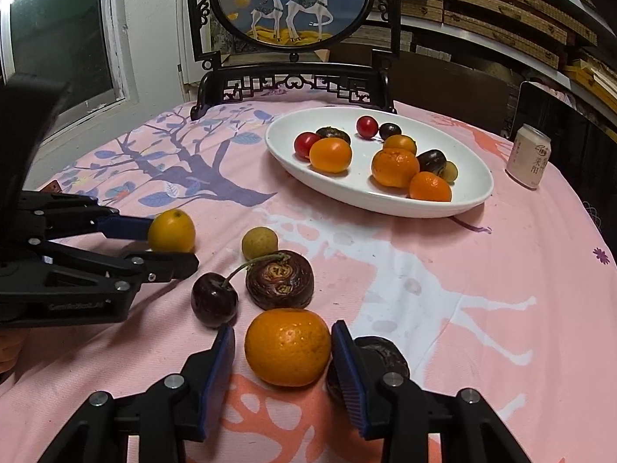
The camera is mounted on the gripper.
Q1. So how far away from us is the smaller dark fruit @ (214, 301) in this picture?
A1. ~5.4 in.

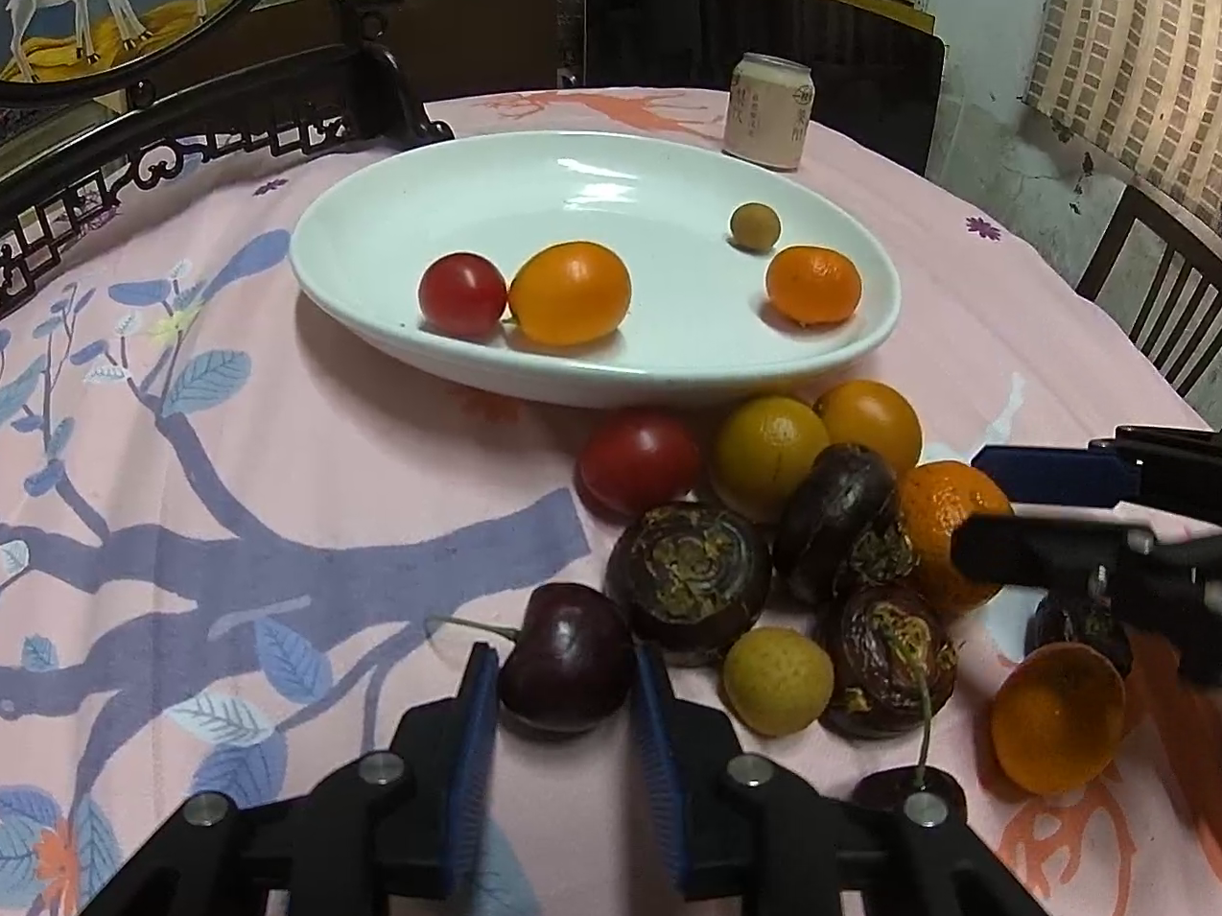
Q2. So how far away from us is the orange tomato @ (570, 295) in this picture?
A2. ~6.9 in.

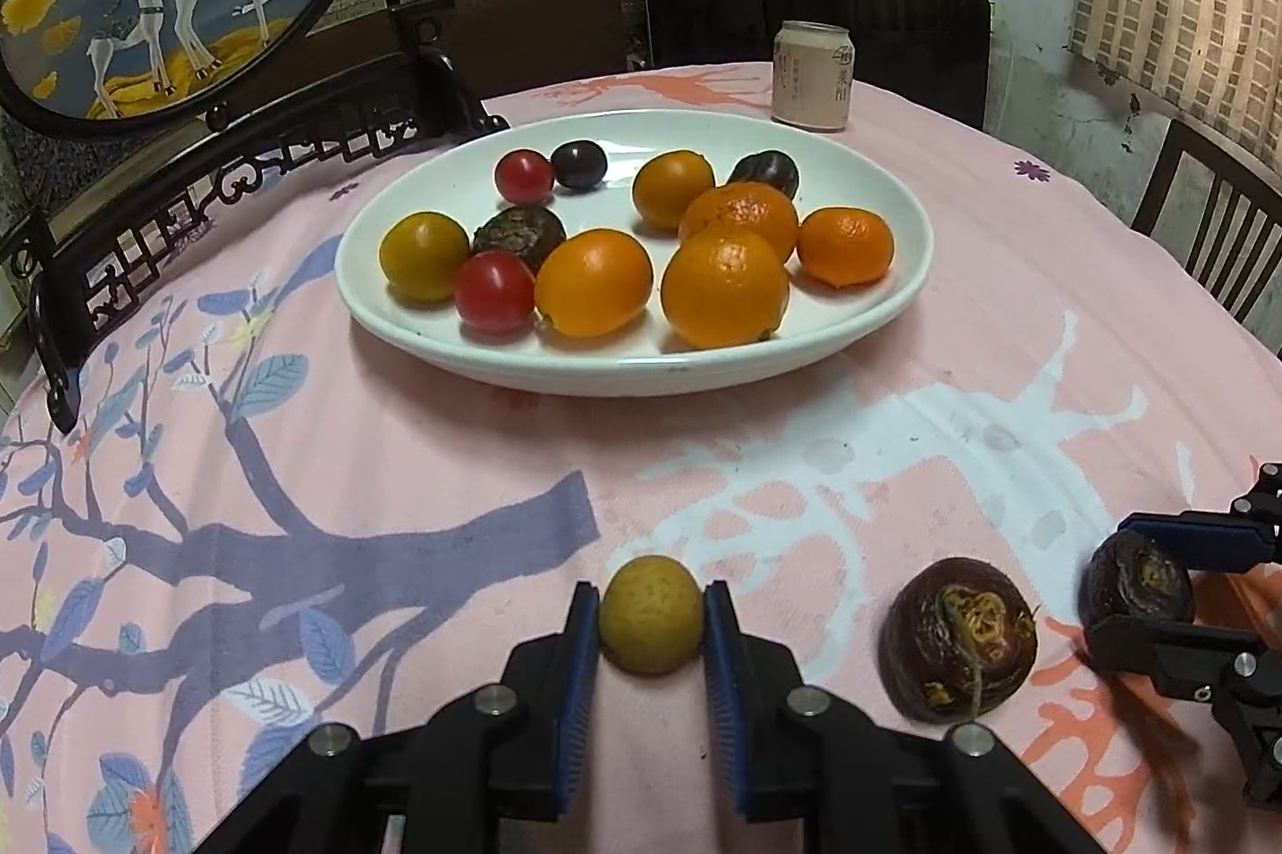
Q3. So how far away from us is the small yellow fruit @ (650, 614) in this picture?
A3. ~4.3 in.

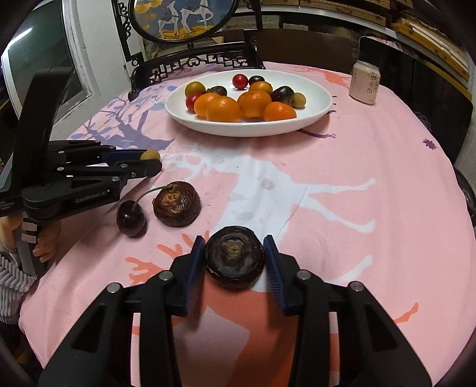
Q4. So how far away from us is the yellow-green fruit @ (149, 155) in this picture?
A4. ~7.1 in.

